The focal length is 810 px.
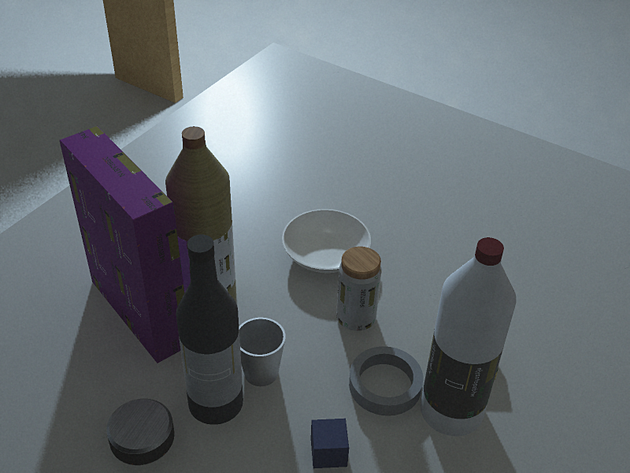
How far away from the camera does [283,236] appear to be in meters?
1.317

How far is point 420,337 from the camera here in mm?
1214

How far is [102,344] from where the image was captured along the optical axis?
3.904ft

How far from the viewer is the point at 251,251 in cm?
134.2

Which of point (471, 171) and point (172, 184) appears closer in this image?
point (172, 184)

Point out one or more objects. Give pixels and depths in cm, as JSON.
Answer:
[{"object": "bowl", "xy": [323, 238], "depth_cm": 136.5}, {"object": "cup", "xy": [261, 343], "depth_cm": 115.4}, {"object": "block", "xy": [329, 443], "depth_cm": 102.3}, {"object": "bottle", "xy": [468, 341], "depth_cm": 95.8}]

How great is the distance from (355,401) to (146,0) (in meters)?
2.065

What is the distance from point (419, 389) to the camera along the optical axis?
111.4 cm

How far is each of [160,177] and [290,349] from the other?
47.0 centimetres

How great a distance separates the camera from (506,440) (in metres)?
1.086

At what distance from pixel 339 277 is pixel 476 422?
276 millimetres

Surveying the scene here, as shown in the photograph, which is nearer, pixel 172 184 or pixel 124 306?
pixel 172 184

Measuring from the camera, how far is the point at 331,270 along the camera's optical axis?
49.85 inches

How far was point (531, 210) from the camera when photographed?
4.723 ft

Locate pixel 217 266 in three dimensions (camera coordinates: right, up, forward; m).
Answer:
(-0.141, -0.043, 1.170)

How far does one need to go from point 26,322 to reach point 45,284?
78mm

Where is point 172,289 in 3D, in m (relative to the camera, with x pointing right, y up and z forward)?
(-0.193, -0.072, 1.096)

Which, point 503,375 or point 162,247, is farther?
point 503,375
